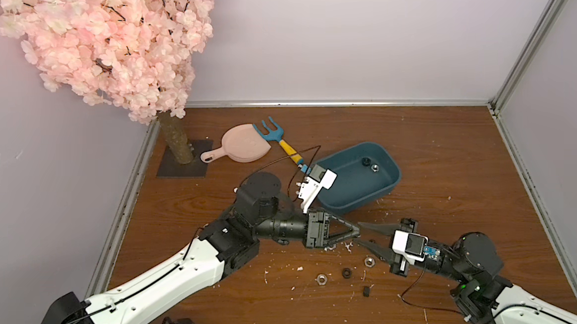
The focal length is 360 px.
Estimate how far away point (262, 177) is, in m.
0.600
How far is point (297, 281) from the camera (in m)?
0.863
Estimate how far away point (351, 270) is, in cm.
87.5
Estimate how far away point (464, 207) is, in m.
0.980
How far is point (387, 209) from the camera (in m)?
0.980
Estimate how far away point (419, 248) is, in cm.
54.8
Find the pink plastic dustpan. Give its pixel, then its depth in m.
(241, 143), 1.135 m
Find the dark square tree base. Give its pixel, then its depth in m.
(197, 167), 1.073 m
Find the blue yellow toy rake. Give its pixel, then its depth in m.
(272, 132), 1.148 m
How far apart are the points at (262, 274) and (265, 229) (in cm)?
31.2
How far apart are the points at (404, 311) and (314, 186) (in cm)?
40.4
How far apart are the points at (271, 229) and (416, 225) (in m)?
0.256
